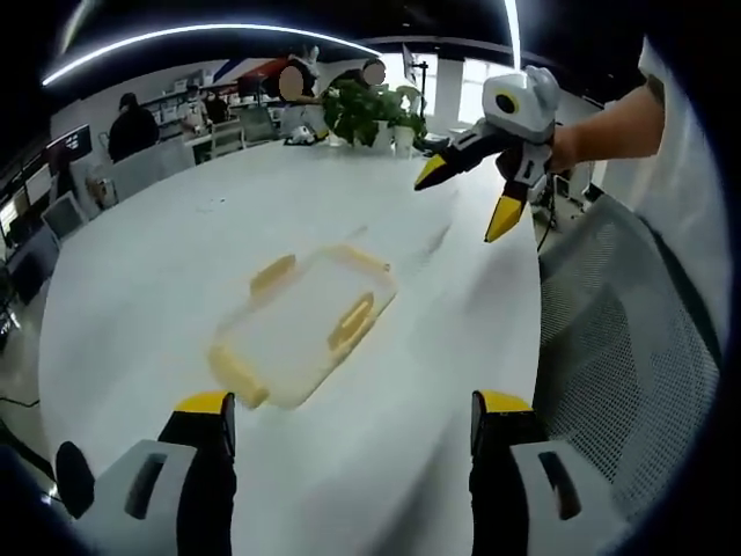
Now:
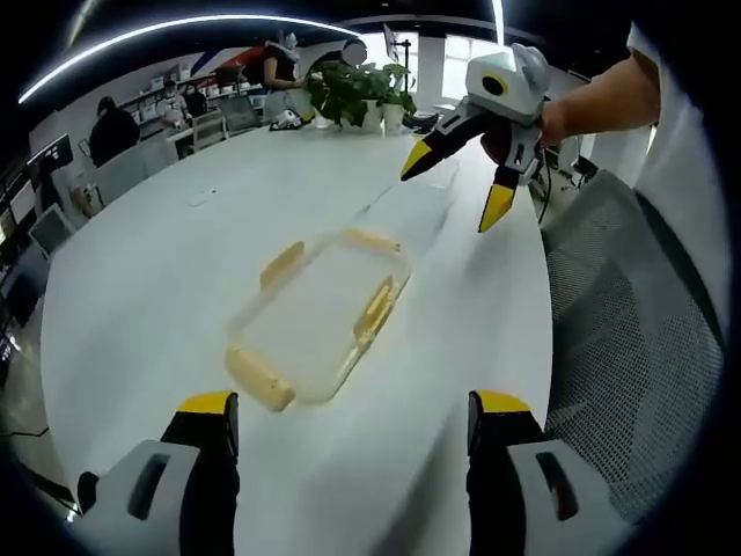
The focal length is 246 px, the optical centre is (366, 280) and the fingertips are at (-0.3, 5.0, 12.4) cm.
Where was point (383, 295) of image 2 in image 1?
[361, 311]
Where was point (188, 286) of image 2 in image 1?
[184, 288]
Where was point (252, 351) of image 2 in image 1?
[234, 352]
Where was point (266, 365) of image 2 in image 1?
[246, 365]
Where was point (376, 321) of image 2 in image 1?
[353, 334]
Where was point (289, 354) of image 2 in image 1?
[269, 358]
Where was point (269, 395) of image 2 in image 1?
[244, 392]
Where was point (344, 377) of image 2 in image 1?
[317, 383]
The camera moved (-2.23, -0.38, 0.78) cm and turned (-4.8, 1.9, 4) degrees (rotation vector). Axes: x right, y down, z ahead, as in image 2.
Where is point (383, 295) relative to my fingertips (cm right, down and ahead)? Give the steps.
Match in image 1: (361, 311)
Lens distortion: small
Without the rotation = (361, 311) rotated by (4.8, -1.9, -4) degrees = (354, 291)
Shift in x = 354 - 383 = -29 px
Pixels from centre = 354 - 366 = -12 px
Depth = (focal length · move right - pixels from centre · move ahead) / shift = (246 · (-2.23) - (-12) · 0.78) / (-29) = (-548.58 - (-9.36)) / (-29) = -539.22 / (-29) = 18.6 cm
Right of the camera = (x - centre x) · depth / focal length = (383 - 366) · 18.6 / 246 = 1.3 cm
Down from the camera = (y - centre y) · depth / focal length = (295 - 280) · 18.6 / 246 = 1.1 cm
Offset = (right, down, depth) - fingertips = (1.3, 1.1, 18.6) - (-0.3, 5.0, 12.4) = (1.6, -3.9, 6.2) cm
Between the fingers? no
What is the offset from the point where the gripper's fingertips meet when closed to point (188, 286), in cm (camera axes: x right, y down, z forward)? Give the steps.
Match in image 1: (184, 288)
Lens distortion: too large to triangulate
Depth ≈ 23.0 cm
Right of the camera ≈ -20.6 cm
Down from the camera ≈ 0.7 cm
Offset = (right, down, depth) - fingertips = (-20.6, 0.7, 23.0) - (-0.3, 5.0, 12.4) = (-20.3, -4.3, 10.6) cm
Between the fingers? no
